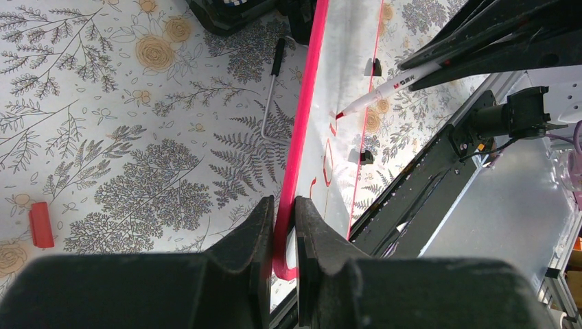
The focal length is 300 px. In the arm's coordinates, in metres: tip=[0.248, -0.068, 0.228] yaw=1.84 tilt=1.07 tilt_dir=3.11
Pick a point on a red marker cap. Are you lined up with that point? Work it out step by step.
Red marker cap: at (43, 241)
Going straight down, the gripper lands at: (199, 203)
Gap right in the picture ≈ -0.137 m
Gap up in the picture ≈ -0.035 m
Picture right, in the arm's axes = (cos(yaw), sin(yaw)) = (cos(1.84), sin(1.84)) = (-0.266, 0.964)
Picture up, in the arm's axes = (-sin(yaw), cos(yaw)) = (-0.964, -0.266)
Move = gap right · picture right + gap up · picture up = -0.137 · (-0.266, 0.964) + (-0.035) · (-0.964, -0.266) = (0.070, -0.123) m
Goal = tip + move = (0.248, -0.068) + (0.070, -0.123) = (0.318, -0.191) m
Distance to move = √(0.070² + (-0.123)²) = 0.142 m
Lined up (within 0.02 m)? 0.142 ≥ 0.02, so no
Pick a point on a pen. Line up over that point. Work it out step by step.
Pen: at (405, 79)
Going straight down, the gripper lands at: (199, 203)
Gap right in the picture ≈ 0.090 m
Gap up in the picture ≈ 0.085 m
Picture right, in the arm's axes = (cos(yaw), sin(yaw)) = (cos(1.84), sin(1.84)) = (-0.266, 0.964)
Picture up, in the arm's axes = (-sin(yaw), cos(yaw)) = (-0.964, -0.266)
Move = gap right · picture right + gap up · picture up = 0.090 · (-0.266, 0.964) + 0.085 · (-0.964, -0.266) = (-0.106, 0.064) m
Goal = tip + move = (0.248, -0.068) + (-0.106, 0.064) = (0.142, -0.004) m
Distance to move = √((-0.106)² + 0.064²) = 0.124 m
Lined up before the move (within 0.02 m)? 0.124 ≥ 0.02, so no
